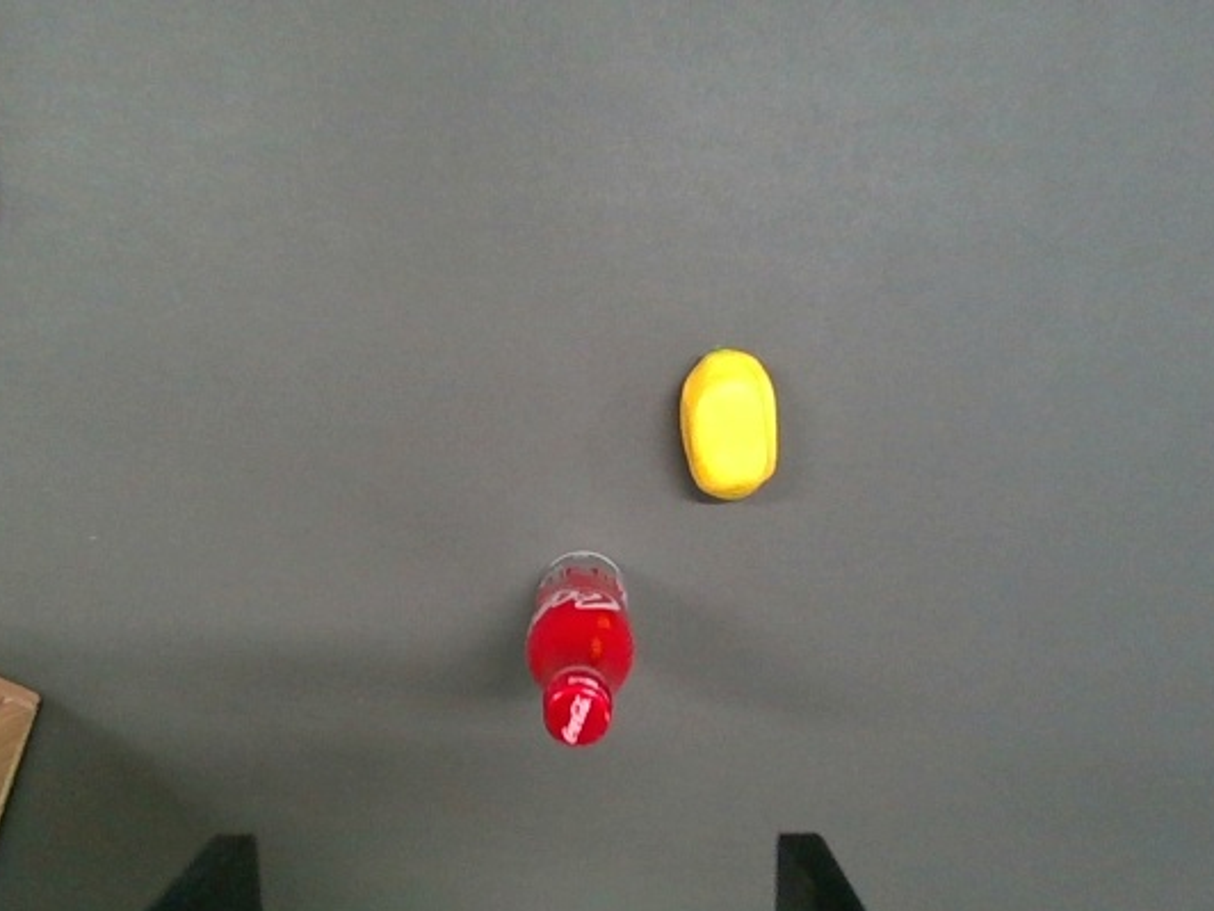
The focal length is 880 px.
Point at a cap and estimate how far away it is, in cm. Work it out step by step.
Position in the image: (576, 697)
Edges: (578, 670), (578, 745)
Apparent size = 745 - 670 = 75 px
Physical size ≈ 3.0 cm
Depth = focal length · physical size / apparent size = 880 · 3.0 / 75 = 35.2 cm
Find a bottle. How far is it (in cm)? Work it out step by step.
Position in the image: (580, 638)
Edges: (528, 649), (633, 649)
Apparent size = 633 - 528 = 105 px
Physical size ≈ 4.9 cm
Depth = focal length · physical size / apparent size = 880 · 4.9 / 105 = 41.1 cm
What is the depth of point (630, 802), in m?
0.564
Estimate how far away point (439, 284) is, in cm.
49.5
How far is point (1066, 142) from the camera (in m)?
0.475
